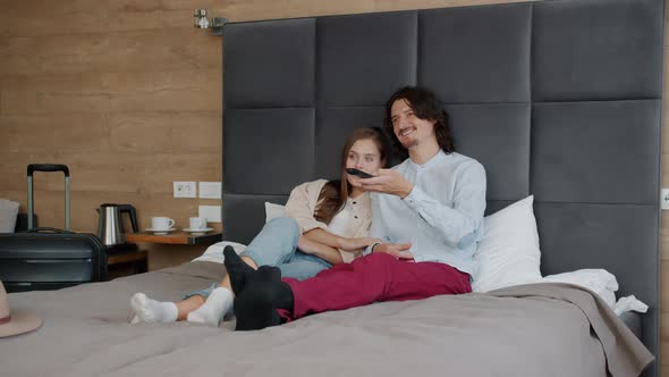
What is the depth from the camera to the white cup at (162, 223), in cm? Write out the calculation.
Edge pixels: (151, 224), (174, 224)
Physical size across the line of sight ≈ 11.7 cm
Apparent size = 174 - 151 = 23 px
Focal length ≈ 700 px
Distance from the camera = focal length · physical size / apparent size = 700 · 11.7 / 23 = 356.1 cm
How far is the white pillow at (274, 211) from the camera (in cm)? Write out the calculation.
Edge pixels: (265, 211), (285, 211)
Physical size across the line of sight ≈ 8.8 cm
Apparent size = 285 - 265 = 20 px
Distance from the camera = focal length · physical size / apparent size = 700 · 8.8 / 20 = 308.0 cm
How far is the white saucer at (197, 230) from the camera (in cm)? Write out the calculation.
Edge pixels: (181, 230), (213, 230)
Physical size across the line of sight ≈ 15.8 cm
Apparent size = 213 - 181 = 32 px
Distance from the camera = focal length · physical size / apparent size = 700 · 15.8 / 32 = 345.6 cm
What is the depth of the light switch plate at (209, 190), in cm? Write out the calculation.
Edge pixels: (198, 190), (222, 190)
Physical size across the line of sight ≈ 12.2 cm
Apparent size = 222 - 198 = 24 px
Distance from the camera = focal length · physical size / apparent size = 700 · 12.2 / 24 = 355.8 cm
